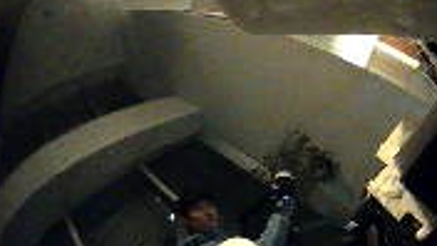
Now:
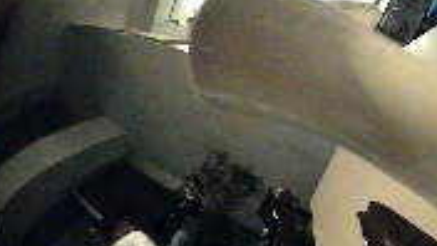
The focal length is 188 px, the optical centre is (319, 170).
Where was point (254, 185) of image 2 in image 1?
[331, 170]
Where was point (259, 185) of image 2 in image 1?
[336, 170]
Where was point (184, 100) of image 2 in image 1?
[262, 80]
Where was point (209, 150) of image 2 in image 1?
[287, 131]
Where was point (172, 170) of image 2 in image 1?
[249, 151]
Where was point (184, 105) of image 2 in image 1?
[262, 85]
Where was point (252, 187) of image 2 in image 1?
[329, 172]
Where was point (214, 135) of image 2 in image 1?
[293, 116]
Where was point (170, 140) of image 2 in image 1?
[245, 120]
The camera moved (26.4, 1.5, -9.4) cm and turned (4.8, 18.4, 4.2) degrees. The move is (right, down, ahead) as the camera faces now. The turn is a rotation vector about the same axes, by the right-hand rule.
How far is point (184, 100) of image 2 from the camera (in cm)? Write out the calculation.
In image 1: (262, 80)
Lens distortion: too large to triangulate
Estimated depth ≈ 193.8 cm
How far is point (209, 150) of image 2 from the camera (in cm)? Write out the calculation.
In image 1: (287, 131)
Lens distortion: too large to triangulate
Estimated depth ≈ 224.1 cm
